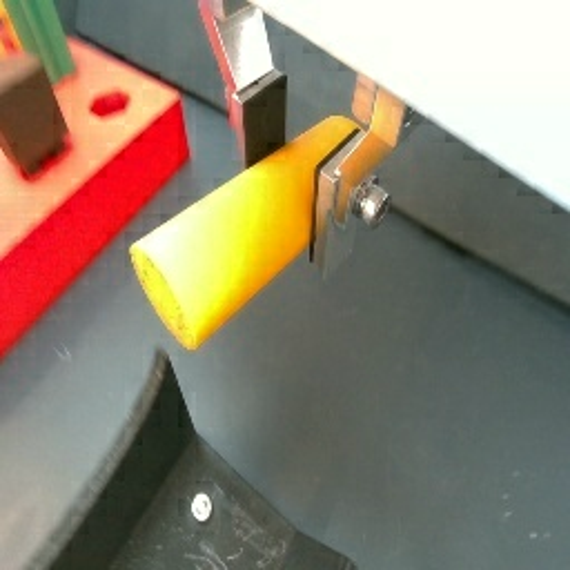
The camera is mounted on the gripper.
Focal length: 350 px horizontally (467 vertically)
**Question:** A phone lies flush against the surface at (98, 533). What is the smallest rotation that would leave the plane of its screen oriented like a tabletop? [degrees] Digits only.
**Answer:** 89

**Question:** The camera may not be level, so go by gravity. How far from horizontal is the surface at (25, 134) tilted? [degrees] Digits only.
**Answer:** 88

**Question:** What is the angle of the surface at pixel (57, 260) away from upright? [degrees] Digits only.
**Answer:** 1

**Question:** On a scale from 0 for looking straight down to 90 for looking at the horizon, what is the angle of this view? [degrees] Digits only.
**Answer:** 38

